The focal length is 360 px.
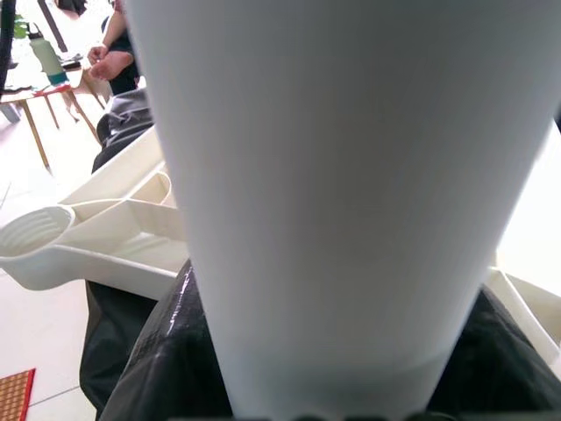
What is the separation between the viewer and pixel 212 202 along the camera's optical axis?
0.051 m

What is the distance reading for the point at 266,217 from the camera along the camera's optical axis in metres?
0.049

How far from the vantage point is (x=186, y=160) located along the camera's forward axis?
50 mm

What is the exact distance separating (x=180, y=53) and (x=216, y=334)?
0.145 ft

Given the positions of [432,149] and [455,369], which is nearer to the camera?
[432,149]

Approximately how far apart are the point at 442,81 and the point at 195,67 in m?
0.028

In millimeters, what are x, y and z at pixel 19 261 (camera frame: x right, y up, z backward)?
(-163, -37, -219)

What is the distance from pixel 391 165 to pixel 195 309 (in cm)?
4.2

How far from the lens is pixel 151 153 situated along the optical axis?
33.5 cm

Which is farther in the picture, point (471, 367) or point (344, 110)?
point (471, 367)

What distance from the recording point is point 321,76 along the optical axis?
0.128 feet

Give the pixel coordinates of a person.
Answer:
[110, 53]

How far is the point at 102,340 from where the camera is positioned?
214 mm

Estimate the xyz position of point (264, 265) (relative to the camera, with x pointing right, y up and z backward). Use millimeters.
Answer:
(-3, -9, -53)

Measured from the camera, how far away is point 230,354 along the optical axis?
0.196ft

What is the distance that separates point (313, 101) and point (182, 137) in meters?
0.019

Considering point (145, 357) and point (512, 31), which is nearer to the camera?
point (512, 31)

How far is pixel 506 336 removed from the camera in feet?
0.201
